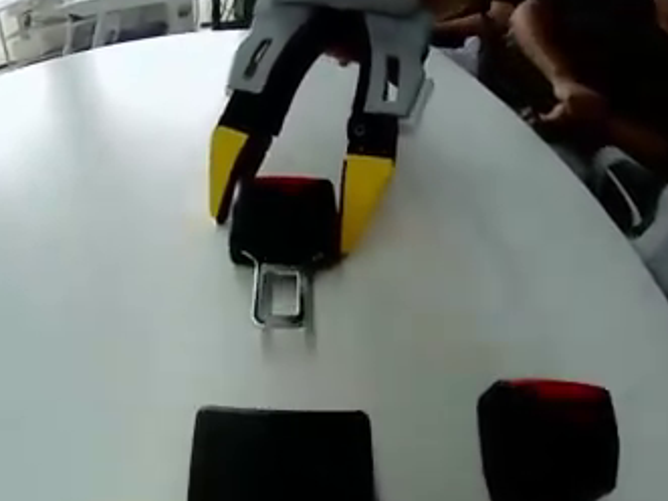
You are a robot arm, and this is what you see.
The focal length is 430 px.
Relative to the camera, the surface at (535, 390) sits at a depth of 13 centimetres.
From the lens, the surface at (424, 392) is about 16 centimetres away.
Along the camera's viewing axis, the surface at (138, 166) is 25 centimetres out.
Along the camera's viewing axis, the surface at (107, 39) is 184 centimetres out.
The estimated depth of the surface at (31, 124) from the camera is 32 centimetres.
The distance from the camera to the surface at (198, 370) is 15 centimetres.
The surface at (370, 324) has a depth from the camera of 18 centimetres.
